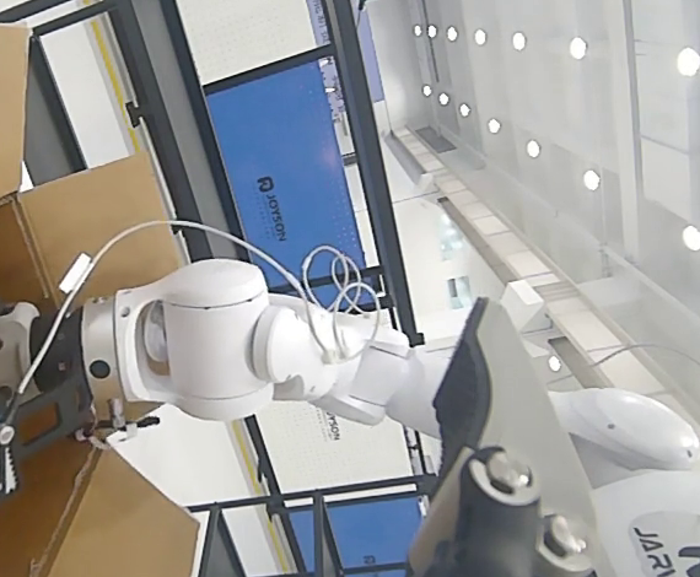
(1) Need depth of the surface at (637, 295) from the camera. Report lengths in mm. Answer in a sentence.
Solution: The camera sees the surface at (637, 295) at a depth of 5830 mm.
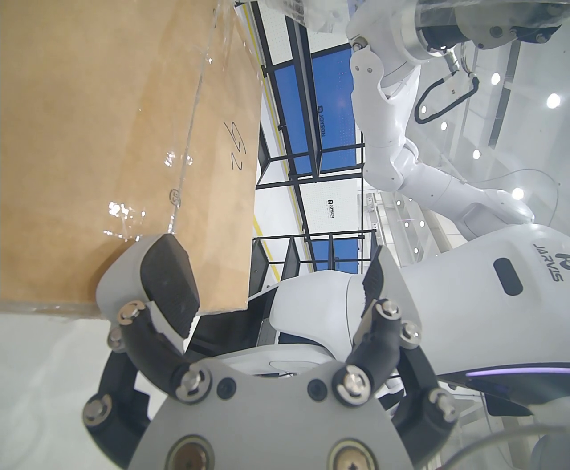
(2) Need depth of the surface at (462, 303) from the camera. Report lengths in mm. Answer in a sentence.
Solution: The camera sees the surface at (462, 303) at a depth of 326 mm.
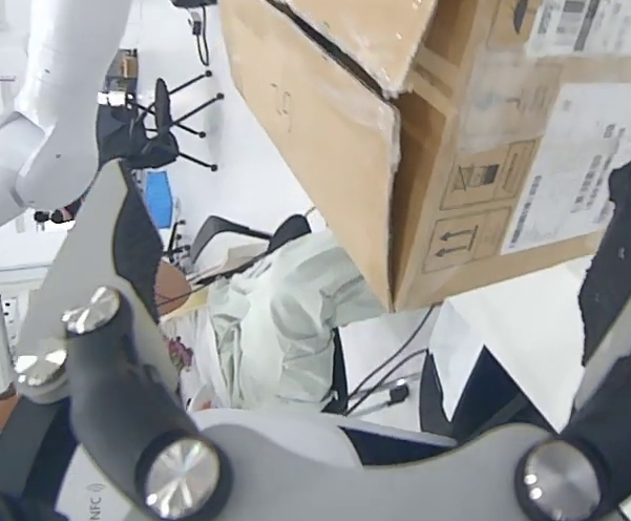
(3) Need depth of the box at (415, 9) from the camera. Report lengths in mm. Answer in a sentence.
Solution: The camera sees the box at (415, 9) at a depth of 162 mm.
